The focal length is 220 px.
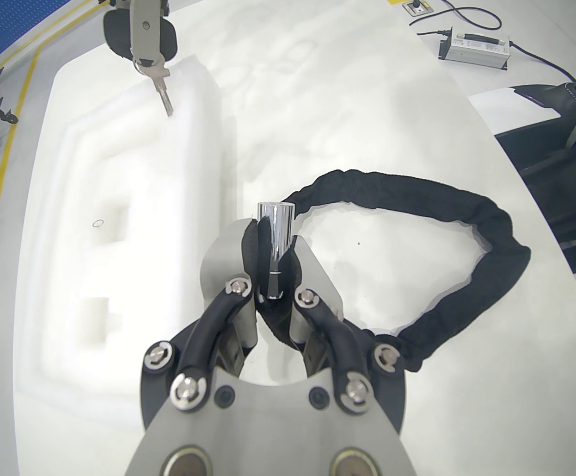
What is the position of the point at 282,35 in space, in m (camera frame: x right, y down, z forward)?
(-0.008, -0.291, 0.308)

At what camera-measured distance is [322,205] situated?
0.738 ft

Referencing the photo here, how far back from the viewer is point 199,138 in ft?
0.743

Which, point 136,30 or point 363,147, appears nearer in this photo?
point 136,30

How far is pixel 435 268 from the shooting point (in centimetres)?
19.6

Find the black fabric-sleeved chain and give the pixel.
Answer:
(453,216)

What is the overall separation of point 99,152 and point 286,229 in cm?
27.7

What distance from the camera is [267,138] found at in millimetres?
258

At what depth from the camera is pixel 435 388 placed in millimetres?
168

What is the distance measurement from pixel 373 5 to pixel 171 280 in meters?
0.456

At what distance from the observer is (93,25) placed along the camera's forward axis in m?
1.644

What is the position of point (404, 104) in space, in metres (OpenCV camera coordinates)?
(0.132, -0.150, 0.251)

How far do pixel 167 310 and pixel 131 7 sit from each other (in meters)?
0.234

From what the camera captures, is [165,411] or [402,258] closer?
[165,411]

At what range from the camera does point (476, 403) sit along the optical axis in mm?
160

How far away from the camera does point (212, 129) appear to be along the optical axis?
248mm

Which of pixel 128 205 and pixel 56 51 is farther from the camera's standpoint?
pixel 56 51

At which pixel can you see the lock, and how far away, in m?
[277, 219], 0.110 m

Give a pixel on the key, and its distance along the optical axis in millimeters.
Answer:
(163, 93), 197 millimeters

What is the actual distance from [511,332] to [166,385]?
0.801 feet

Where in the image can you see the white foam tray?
(202, 109)
